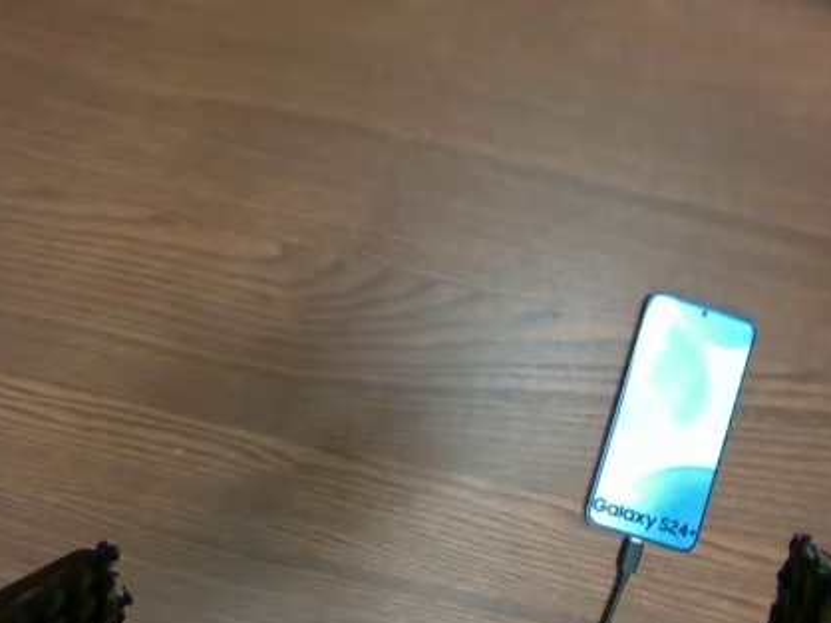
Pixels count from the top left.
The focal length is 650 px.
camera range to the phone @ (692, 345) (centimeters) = 42.2
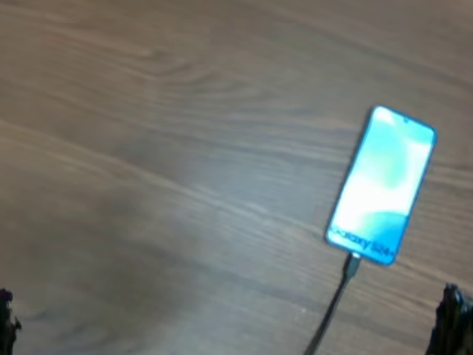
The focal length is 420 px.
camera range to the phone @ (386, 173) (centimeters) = 43.5
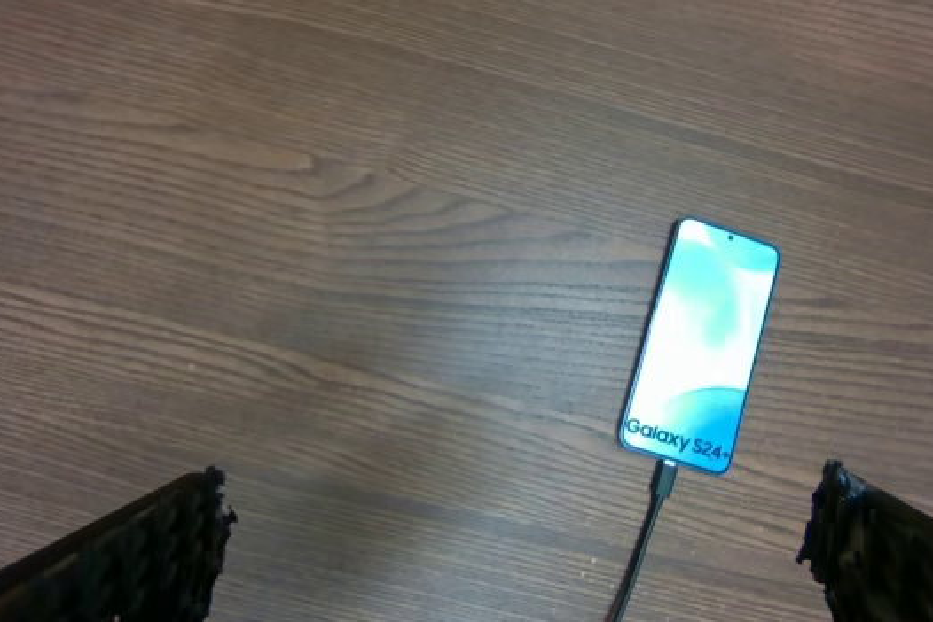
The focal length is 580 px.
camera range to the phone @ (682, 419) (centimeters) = 36.7
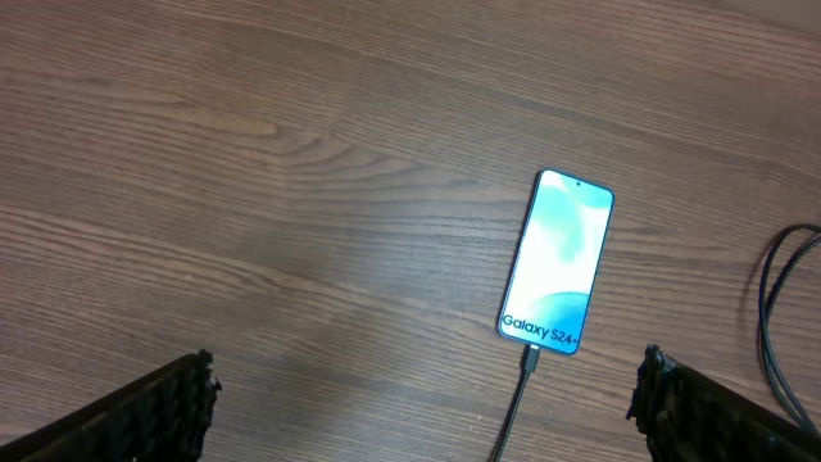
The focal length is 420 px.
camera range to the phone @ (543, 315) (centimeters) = 36.7
